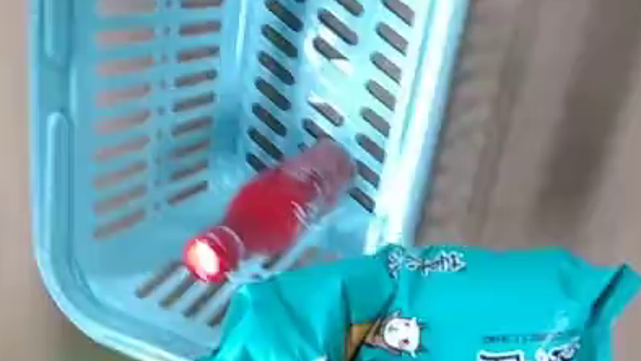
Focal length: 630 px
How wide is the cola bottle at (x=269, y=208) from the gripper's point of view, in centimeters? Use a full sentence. The estimated width of the cola bottle at (x=269, y=208) is 5.1 centimeters.
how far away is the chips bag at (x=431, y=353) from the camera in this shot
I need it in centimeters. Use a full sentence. The distance between the lens and the chips bag at (x=431, y=353) is 15.0 centimeters.
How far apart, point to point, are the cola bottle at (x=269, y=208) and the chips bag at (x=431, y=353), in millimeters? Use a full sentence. From the cola bottle at (x=269, y=208) to the chips bag at (x=431, y=353) it is 259 millimeters.
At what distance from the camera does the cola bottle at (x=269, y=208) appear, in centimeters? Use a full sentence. Looking through the camera, the cola bottle at (x=269, y=208) is about 39.7 centimeters away.
